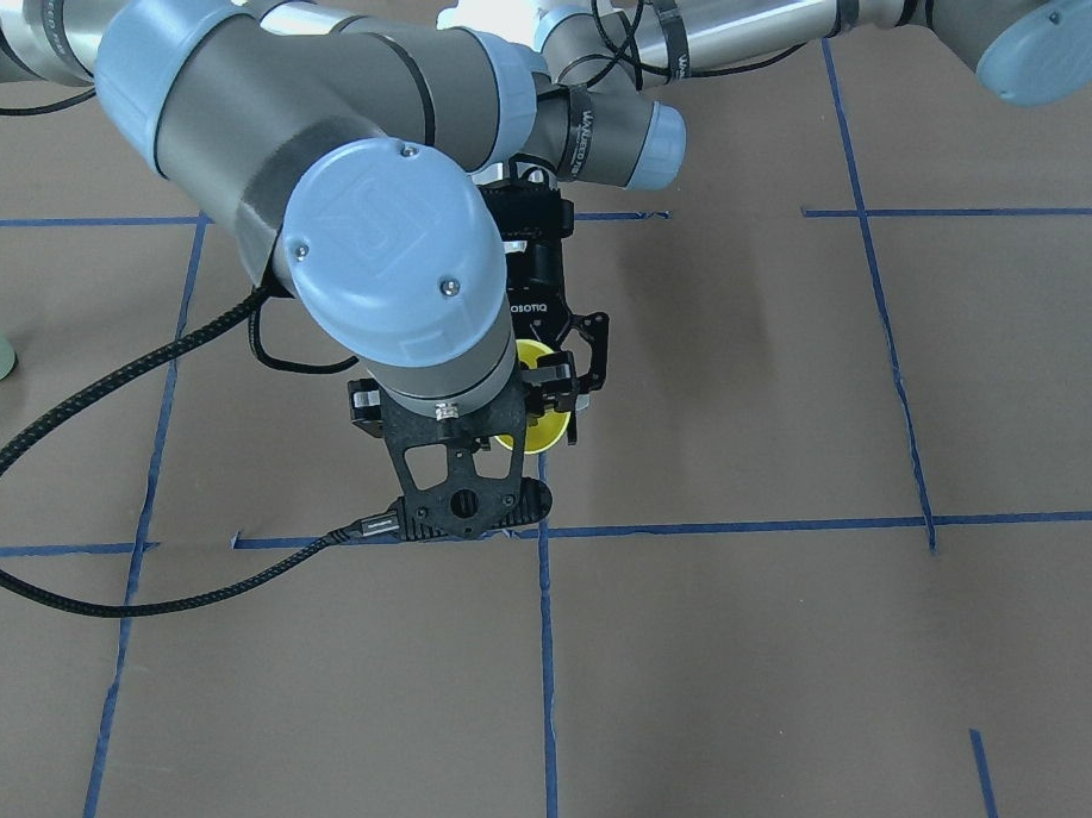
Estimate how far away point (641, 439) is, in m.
0.885
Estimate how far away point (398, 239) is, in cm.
29.1
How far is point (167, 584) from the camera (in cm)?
79.7
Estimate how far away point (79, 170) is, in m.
0.999
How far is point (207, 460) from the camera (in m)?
0.851
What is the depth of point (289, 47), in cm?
34.6
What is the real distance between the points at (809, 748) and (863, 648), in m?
0.113
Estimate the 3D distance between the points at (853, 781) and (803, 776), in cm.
4.6
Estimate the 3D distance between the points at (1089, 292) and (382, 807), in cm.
96.4
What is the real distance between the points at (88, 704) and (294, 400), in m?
0.342
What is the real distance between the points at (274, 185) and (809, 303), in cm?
75.1
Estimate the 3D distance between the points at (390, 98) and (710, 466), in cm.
57.5
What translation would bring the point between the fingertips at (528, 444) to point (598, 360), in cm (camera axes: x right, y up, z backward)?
5.6, 6.7, -0.2
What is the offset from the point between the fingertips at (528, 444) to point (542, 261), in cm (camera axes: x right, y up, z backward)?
1.2, 14.4, 0.6
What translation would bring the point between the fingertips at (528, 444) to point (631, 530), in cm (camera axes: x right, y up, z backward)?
8.9, -9.0, -19.1
